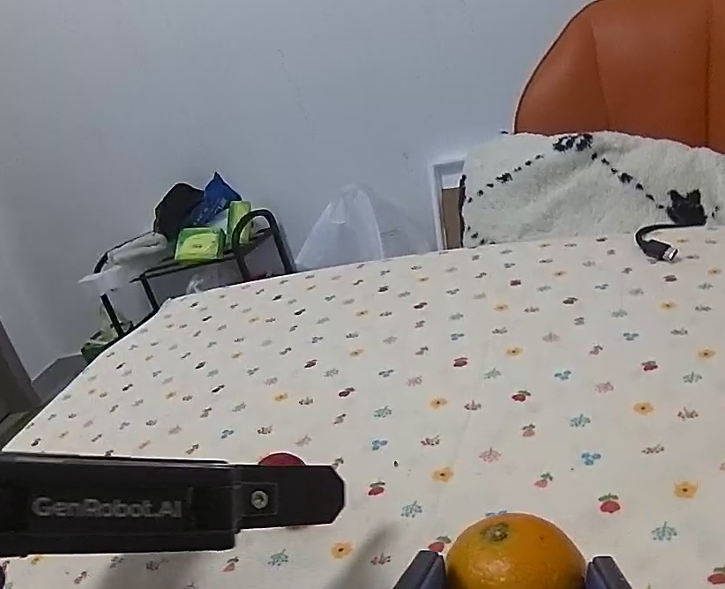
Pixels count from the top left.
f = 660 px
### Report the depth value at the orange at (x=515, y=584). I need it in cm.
Roughly 12.9 centimeters from the viewpoint.

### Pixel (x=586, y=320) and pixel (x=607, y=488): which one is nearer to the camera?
That's pixel (x=607, y=488).

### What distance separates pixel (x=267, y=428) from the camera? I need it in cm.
Depth: 31.6 centimeters.

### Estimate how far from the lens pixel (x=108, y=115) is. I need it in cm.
Somewhere near 207.3 centimeters.

